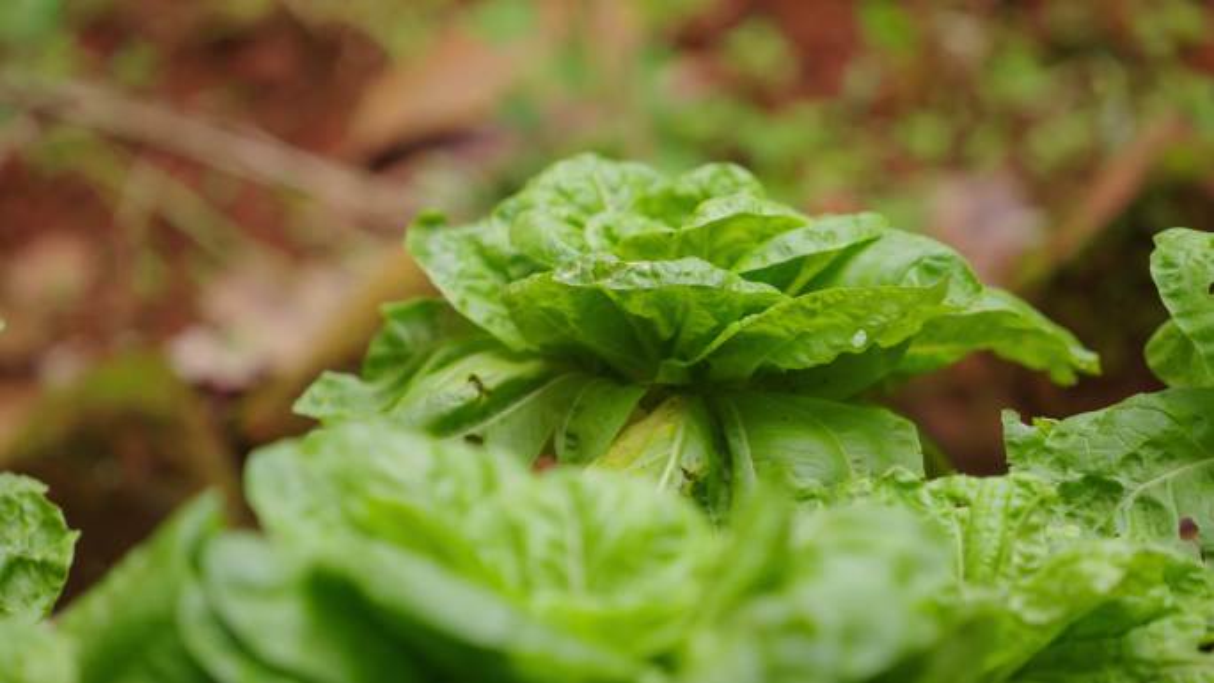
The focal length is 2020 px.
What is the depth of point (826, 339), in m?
0.66
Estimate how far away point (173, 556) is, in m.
0.52
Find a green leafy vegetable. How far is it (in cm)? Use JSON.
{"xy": [680, 332], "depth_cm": 67.5}
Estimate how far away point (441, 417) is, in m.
0.69
